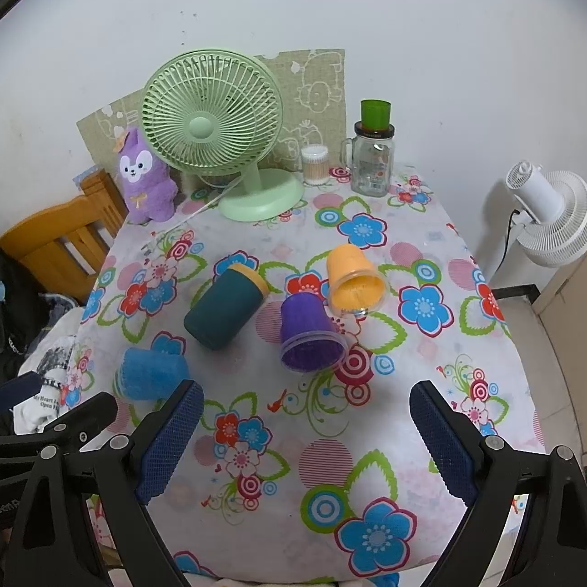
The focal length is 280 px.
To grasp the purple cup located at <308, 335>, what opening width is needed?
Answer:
6.3 centimetres
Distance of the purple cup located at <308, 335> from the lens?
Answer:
27.3 centimetres
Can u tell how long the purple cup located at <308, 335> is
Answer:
9.3 centimetres
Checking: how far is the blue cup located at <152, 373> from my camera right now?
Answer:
28.0 centimetres
